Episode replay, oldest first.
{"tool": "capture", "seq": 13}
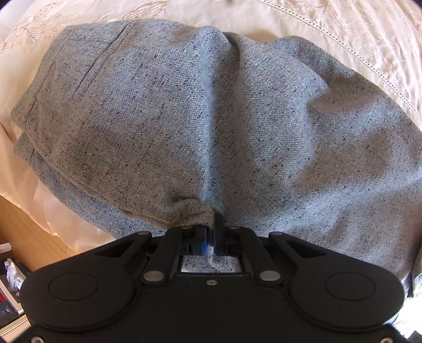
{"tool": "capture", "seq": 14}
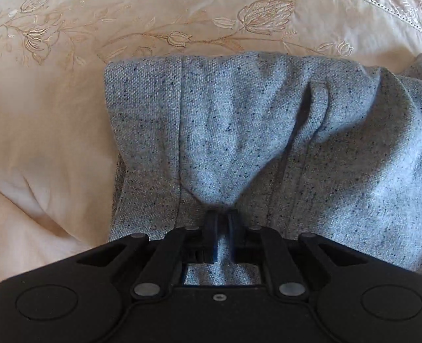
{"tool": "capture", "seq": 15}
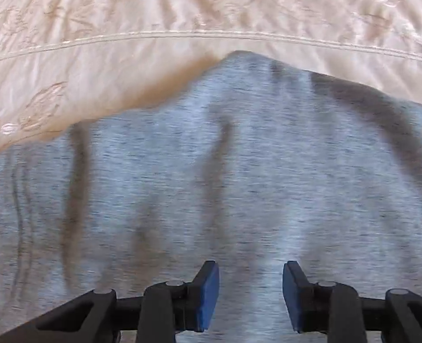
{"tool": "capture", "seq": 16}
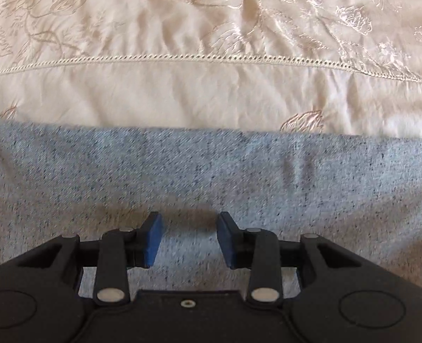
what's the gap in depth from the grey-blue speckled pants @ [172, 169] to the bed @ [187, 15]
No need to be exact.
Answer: Roughly 4 centimetres
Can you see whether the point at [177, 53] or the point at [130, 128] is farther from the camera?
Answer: The point at [177, 53]
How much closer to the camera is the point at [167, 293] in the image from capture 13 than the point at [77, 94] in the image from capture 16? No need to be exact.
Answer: 15 centimetres
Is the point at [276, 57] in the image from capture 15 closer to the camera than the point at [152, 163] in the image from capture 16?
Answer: No
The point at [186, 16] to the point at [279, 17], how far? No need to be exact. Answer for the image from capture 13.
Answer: Roughly 16 centimetres
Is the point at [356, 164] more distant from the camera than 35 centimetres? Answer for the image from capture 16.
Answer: No
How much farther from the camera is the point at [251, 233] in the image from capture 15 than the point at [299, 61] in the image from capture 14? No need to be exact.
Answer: 7 centimetres
